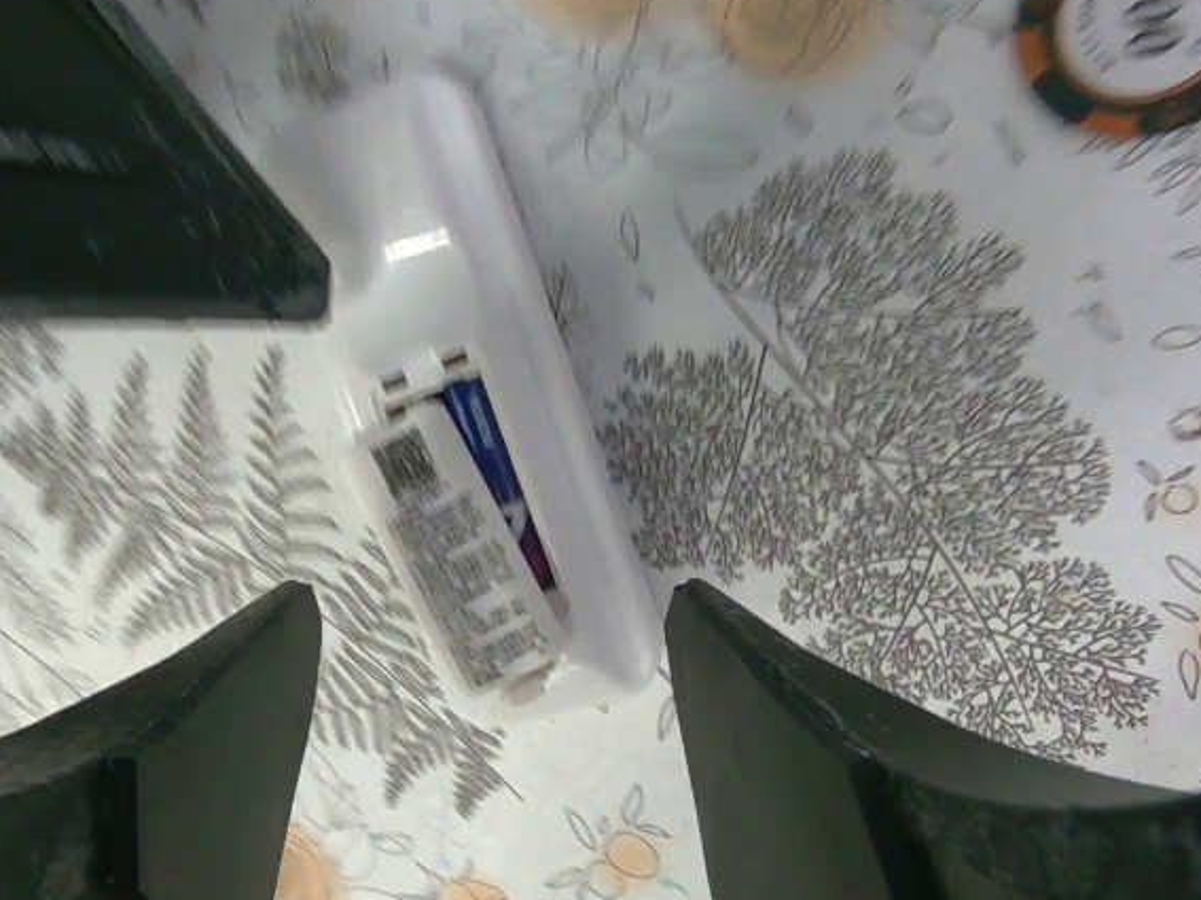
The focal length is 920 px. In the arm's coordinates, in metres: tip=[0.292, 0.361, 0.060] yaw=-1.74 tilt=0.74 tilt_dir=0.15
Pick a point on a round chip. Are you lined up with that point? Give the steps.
Round chip: at (1144, 41)
Spot straight below the gripper: (539, 550)
Offset right in the image: about 0.100 m
Offset up in the image: about 0.090 m
Image right, in the arm's axes = (cos(yaw), sin(yaw)) = (cos(-1.74), sin(-1.74)) = (-0.168, -0.986)
Image up, in the arm's axes = (-sin(yaw), cos(yaw)) = (0.986, -0.168)
Move = offset right * image right + offset up * image up = 0.100 * (-0.168, -0.986) + 0.090 * (0.986, -0.168) = (0.072, -0.114) m
Goal = tip + move = (0.292, 0.361) + (0.072, -0.114) = (0.364, 0.247) m
Distance to move = sqrt(0.072^2 + (-0.114)^2) = 0.135 m
Lined up (within 0.02 m)? 0.135 >= 0.02, so no
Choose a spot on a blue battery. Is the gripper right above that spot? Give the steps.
Blue battery: at (464, 392)
Spot straight below the gripper: (539, 550)
Offset right in the image: about -0.014 m
Offset up in the image: about 0.031 m
Image right, in the arm's axes = (cos(yaw), sin(yaw)) = (cos(-1.74), sin(-1.74)) = (-0.168, -0.986)
Image up, in the arm's axes = (-sin(yaw), cos(yaw)) = (0.986, -0.168)
Move = offset right * image right + offset up * image up = -0.014 * (-0.168, -0.986) + 0.031 * (0.986, -0.168) = (0.033, 0.009) m
Goal = tip + move = (0.292, 0.361) + (0.033, 0.009) = (0.325, 0.370) m
Distance to move = sqrt(0.033^2 + 0.009^2) = 0.034 m
Lined up (within 0.02 m)? 0.034 >= 0.02, so no
